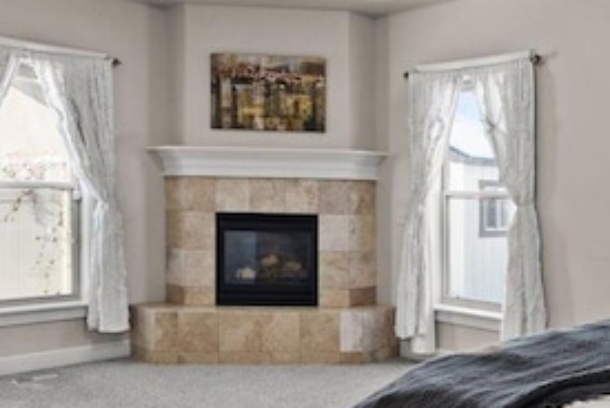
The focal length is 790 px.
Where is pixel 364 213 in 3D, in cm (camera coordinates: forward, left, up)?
(617, -47, -8)

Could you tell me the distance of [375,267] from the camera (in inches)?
246

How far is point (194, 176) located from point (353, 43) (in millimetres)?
1580

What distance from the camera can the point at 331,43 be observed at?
6172mm

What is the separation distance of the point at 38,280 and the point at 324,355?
6.88 ft

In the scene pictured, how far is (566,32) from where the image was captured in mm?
4906

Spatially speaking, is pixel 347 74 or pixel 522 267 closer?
pixel 522 267

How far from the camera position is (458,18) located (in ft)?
18.5

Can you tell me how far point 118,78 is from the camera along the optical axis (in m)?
6.32

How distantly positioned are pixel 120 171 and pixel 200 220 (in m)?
0.70

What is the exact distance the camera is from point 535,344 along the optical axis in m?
2.11

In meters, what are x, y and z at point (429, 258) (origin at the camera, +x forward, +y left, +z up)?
(5.86, -0.93, -0.41)

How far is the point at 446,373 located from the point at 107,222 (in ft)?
15.1

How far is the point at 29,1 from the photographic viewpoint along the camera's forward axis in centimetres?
589

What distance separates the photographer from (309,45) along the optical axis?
621cm

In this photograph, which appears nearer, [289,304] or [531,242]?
[531,242]

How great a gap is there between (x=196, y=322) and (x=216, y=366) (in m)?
0.38

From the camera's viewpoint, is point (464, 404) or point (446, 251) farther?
point (446, 251)

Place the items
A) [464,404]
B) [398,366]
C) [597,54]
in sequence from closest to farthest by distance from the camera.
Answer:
[464,404], [597,54], [398,366]

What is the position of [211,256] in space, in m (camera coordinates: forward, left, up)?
(6.24, 0.67, -0.40)

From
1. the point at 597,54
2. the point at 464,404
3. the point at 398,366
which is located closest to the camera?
the point at 464,404

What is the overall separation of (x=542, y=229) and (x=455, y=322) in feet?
3.56

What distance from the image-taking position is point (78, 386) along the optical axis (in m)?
5.33
